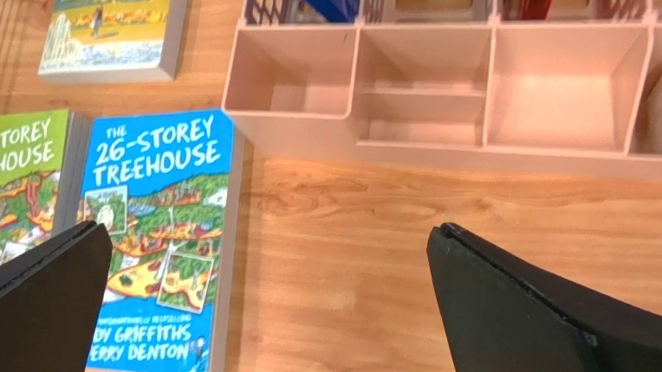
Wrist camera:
What is the distance between the camera and pixel (590, 277) (cm)? Digits only.
=> 37.3
For this image, determine the depth of pixel (330, 167). [cm] Digits only.
=> 42.3
Find the depth of pixel (268, 63). [cm] Digits only.
=> 41.0
Could you figure out which of pixel (155, 97) and pixel (590, 259) is farther away?
=> pixel (155, 97)
Tell me the distance between the camera and pixel (146, 167). [cm] Digits only.
=> 42.5
